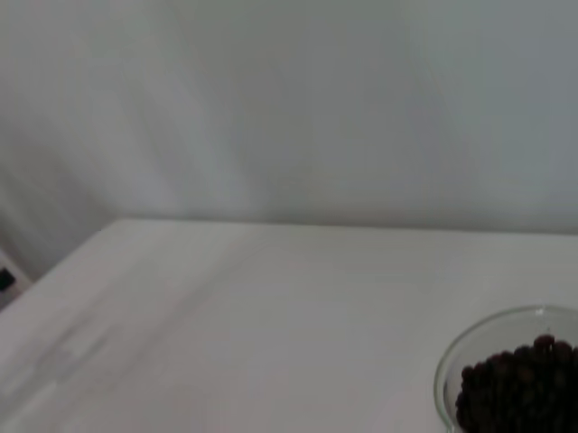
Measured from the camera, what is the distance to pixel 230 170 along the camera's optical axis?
65.3 centimetres

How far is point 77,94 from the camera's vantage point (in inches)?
28.33

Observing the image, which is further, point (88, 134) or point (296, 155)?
point (88, 134)

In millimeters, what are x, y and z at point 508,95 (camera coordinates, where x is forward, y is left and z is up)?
(385, -149, 86)

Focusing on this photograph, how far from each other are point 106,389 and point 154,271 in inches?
7.63

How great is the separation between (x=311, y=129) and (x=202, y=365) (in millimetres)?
246

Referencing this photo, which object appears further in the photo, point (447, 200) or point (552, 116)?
point (447, 200)

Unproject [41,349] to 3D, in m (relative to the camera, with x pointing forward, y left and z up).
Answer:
(0.671, 0.308, -0.160)

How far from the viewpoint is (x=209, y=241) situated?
2.337 ft

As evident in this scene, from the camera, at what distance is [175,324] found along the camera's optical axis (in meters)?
0.59

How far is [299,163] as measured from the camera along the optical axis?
57.6cm

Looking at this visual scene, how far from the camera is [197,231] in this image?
0.75 metres

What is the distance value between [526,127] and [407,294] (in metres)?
0.17

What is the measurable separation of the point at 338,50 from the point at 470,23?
0.11 meters

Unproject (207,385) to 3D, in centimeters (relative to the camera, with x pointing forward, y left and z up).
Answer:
(48.6, 7.8, -14.9)

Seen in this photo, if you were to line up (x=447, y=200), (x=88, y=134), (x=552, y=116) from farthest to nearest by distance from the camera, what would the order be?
1. (x=88, y=134)
2. (x=447, y=200)
3. (x=552, y=116)

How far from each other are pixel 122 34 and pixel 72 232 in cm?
62.6

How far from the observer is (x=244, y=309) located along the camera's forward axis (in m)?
0.56

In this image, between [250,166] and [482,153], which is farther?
[250,166]

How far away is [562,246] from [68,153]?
0.72m

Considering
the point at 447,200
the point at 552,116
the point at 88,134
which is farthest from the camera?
the point at 88,134

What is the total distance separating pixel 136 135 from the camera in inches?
28.06

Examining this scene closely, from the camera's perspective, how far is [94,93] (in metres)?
0.69
